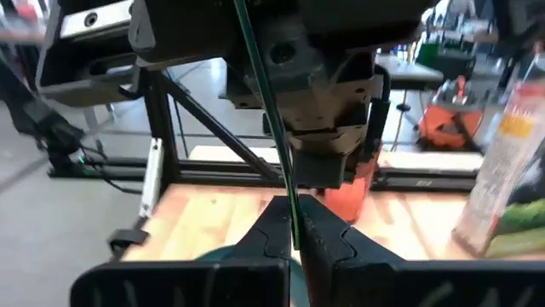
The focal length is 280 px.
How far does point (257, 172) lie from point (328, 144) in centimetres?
42.5

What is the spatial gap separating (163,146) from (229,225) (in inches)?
8.36

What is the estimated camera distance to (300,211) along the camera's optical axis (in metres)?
0.092

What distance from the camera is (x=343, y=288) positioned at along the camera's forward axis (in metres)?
0.060

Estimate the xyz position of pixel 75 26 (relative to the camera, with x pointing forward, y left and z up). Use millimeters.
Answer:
(100, 71, 47)

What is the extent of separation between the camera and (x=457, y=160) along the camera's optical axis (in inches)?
26.07

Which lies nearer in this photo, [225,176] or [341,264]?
[341,264]

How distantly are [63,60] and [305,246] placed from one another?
0.113 meters

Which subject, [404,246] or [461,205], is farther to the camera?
[461,205]

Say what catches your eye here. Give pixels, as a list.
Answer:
- thin spoon (266, 101)

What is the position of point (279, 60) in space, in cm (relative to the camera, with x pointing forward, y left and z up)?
(9.1, -0.3, 3.1)

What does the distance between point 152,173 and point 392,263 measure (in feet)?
1.811

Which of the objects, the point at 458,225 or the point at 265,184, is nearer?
the point at 458,225

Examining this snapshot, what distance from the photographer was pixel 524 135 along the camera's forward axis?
0.334 m

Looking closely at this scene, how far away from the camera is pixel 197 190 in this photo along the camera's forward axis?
58.1 centimetres

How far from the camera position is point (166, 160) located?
0.569m

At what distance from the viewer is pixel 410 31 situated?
8.2 cm

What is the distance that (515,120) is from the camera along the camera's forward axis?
337 millimetres
